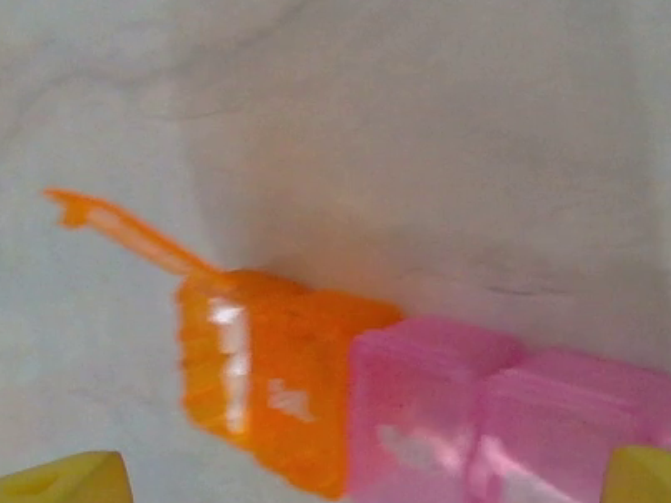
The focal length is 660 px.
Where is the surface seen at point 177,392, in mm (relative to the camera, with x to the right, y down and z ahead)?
(-50, 45, 211)

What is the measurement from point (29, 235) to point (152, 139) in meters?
0.099

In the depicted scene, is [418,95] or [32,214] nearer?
[418,95]

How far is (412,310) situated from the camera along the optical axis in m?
0.144

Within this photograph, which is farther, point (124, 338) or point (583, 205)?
point (124, 338)

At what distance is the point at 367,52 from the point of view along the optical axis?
0.140m

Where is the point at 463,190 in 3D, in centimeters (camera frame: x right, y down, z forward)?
(2.6, -1.2, 13.0)

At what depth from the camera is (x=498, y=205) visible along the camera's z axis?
0.126 meters

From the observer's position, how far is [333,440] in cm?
13.3

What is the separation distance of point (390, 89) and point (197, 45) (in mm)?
66

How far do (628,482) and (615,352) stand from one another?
0.114ft

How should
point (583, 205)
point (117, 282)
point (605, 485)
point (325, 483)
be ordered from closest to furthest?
point (605, 485) < point (583, 205) < point (325, 483) < point (117, 282)

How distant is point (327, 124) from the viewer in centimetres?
15.1

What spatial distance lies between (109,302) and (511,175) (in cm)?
15.9

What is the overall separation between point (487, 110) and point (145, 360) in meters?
0.148

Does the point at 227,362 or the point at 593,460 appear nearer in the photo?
the point at 593,460

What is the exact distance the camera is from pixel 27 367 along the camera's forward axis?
0.940 feet

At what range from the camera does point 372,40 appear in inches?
5.45

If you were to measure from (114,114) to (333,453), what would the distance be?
133 mm

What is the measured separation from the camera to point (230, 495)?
0.201 metres

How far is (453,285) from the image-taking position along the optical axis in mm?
135

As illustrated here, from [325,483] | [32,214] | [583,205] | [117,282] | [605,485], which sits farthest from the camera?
[32,214]

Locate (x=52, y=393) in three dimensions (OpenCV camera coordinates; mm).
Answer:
(-117, 59, 274)
